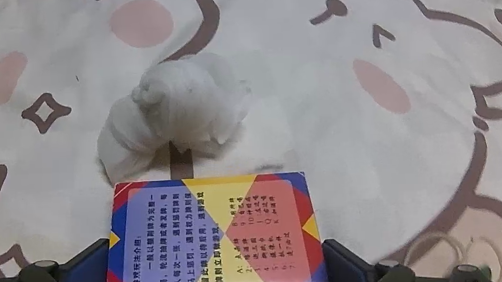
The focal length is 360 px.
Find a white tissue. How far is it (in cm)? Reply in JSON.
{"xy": [189, 101], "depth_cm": 15.5}
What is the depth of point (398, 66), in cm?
23.2
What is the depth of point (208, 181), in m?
0.15
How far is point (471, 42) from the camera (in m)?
0.26
